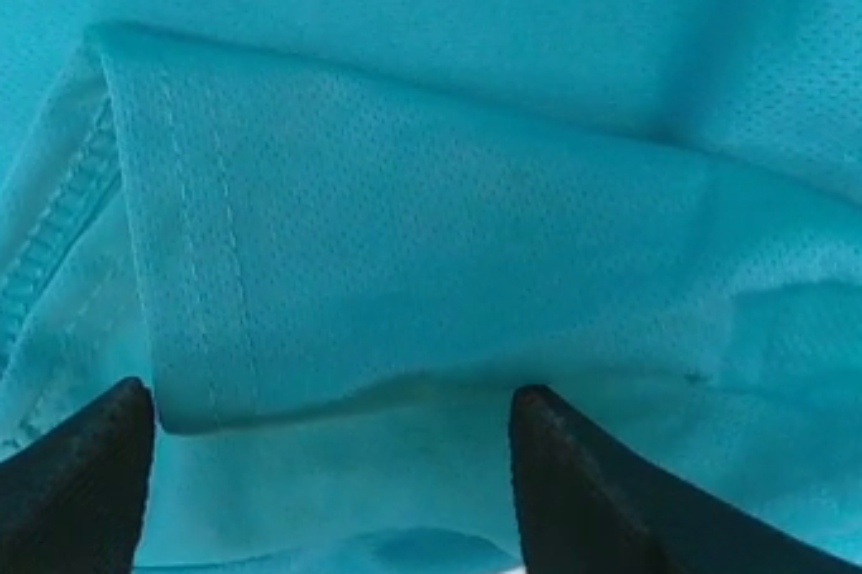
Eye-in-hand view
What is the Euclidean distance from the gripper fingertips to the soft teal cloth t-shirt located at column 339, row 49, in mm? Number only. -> 56
